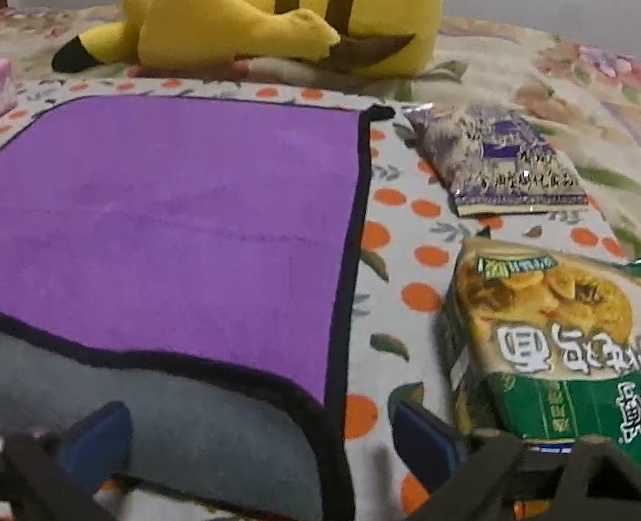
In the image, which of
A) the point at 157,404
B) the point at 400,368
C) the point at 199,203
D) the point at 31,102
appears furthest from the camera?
the point at 31,102

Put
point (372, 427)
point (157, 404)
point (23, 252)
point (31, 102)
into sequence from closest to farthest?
point (157, 404), point (372, 427), point (23, 252), point (31, 102)

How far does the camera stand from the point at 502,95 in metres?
0.546

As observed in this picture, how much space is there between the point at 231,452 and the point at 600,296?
170 millimetres

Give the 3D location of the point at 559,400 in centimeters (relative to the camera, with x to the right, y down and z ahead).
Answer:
(8.5, 4.7, 15.2)

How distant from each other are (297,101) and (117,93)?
0.178m

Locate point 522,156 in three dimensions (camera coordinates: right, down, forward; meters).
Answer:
(0.146, -0.075, 0.323)

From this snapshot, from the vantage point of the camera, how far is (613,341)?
177mm

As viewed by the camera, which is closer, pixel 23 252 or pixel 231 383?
pixel 231 383

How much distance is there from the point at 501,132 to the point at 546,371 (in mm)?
231

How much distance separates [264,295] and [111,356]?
78 mm

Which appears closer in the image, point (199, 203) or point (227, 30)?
point (199, 203)

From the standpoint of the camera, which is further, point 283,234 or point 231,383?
point 283,234

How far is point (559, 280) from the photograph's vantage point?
0.646 feet

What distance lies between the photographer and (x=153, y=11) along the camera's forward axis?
42.9 centimetres

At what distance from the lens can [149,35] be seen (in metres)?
0.457

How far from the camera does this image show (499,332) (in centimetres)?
17.4

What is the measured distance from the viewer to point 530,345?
16.9 centimetres

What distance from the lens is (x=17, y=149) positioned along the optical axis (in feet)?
1.077

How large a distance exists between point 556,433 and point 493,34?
76.3 cm

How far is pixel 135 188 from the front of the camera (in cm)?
29.1

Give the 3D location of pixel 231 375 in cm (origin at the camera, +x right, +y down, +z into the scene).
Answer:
(-3.1, 4.0, 16.5)

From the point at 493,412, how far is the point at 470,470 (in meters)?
0.088
